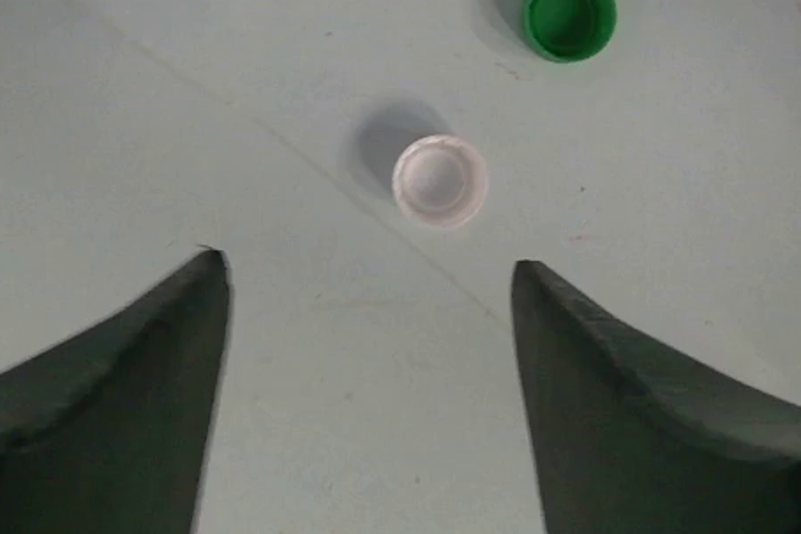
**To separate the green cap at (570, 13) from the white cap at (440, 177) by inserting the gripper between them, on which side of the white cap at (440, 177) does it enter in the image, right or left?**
Right

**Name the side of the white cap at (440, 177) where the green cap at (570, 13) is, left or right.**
Right

